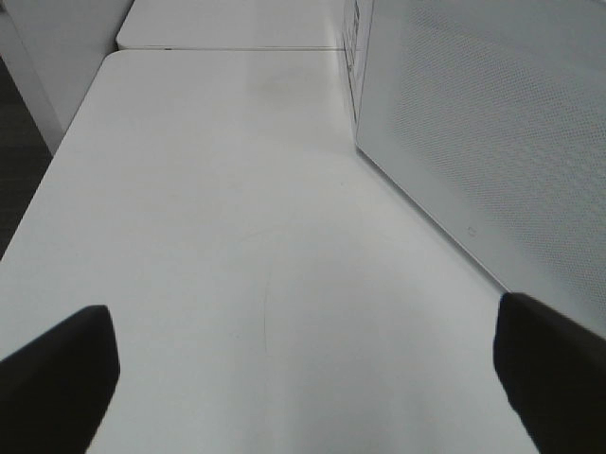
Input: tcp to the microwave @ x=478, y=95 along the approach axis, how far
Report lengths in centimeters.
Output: 25.7 centimeters.
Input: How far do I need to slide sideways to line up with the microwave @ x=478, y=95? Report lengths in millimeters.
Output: 137 millimeters right.
